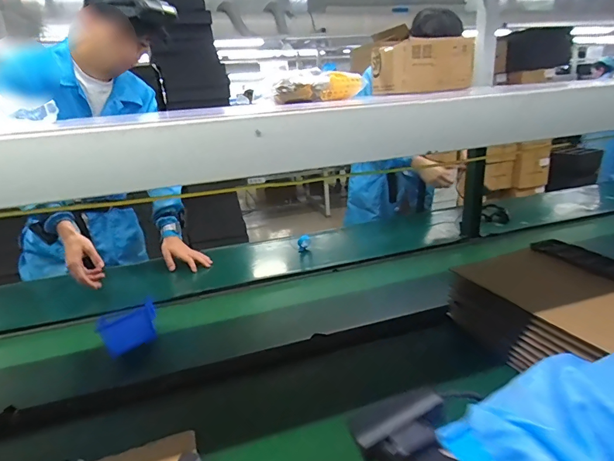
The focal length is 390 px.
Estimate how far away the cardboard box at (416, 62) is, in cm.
90.2
